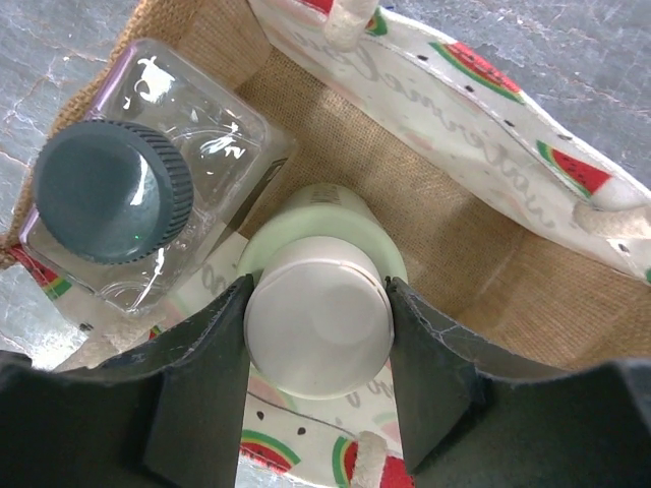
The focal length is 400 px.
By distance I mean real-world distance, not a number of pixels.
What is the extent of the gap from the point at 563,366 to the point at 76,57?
1.055 feet

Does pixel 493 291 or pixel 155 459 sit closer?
pixel 155 459

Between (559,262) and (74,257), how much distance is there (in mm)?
218

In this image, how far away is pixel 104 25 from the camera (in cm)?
24.9

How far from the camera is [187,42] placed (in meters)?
0.139

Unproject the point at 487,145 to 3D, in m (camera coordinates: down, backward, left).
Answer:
(-0.044, -0.173, -0.071)

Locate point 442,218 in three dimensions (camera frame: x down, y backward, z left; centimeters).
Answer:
(-1.9, -27.1, -8.0)

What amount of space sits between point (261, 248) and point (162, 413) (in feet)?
0.300

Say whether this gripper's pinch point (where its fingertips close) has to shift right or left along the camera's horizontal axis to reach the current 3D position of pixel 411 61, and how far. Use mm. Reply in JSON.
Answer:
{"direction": "right", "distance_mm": 32}

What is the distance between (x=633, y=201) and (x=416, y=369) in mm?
87

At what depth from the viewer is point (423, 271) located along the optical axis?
0.913 feet

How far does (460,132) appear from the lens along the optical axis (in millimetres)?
182

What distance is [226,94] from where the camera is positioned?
108mm

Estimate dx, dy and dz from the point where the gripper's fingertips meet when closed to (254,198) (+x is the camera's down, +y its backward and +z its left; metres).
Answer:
(-0.037, -0.021, 0.028)

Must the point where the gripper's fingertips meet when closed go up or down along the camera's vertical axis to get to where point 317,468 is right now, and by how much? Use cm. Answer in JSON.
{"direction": "down", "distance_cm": 6.9}

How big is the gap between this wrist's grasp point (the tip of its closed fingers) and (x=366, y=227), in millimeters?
29

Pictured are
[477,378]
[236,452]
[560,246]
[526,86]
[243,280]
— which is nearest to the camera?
[477,378]

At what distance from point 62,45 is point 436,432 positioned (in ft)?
1.001

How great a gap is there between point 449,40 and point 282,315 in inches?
3.76

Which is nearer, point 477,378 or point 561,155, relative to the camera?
point 477,378

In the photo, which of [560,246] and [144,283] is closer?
[144,283]

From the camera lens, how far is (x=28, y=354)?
0.298 meters

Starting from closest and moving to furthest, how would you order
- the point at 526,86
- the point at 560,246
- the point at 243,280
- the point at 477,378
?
the point at 477,378
the point at 243,280
the point at 560,246
the point at 526,86

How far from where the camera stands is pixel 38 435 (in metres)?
0.041

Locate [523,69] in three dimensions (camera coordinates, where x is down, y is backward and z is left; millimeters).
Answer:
(-113, -254, -128)

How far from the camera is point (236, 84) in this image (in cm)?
21.3

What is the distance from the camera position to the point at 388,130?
0.257 meters
